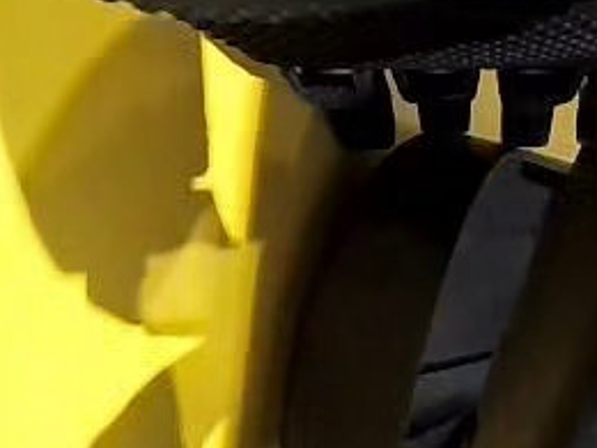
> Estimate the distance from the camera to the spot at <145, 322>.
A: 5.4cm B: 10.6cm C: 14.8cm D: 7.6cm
C
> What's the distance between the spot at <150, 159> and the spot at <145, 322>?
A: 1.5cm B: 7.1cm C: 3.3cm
C
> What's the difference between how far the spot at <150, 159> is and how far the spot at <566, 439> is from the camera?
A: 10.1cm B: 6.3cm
B
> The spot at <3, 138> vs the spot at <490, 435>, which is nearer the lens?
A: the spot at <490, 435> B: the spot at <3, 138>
A
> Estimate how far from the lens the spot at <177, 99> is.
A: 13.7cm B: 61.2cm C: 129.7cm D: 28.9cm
A
